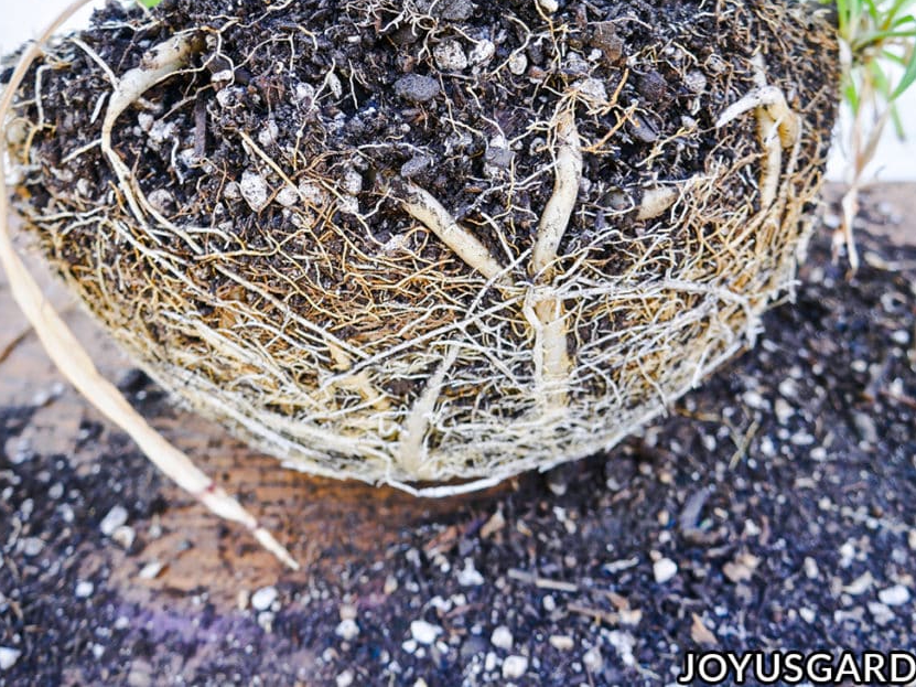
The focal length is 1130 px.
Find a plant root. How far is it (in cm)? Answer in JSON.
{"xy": [428, 206], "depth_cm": 22.5}
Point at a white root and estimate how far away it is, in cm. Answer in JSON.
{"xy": [60, 330], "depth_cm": 24.5}
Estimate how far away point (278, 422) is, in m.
0.269
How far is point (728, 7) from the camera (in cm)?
24.7
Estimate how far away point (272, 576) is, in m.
0.309
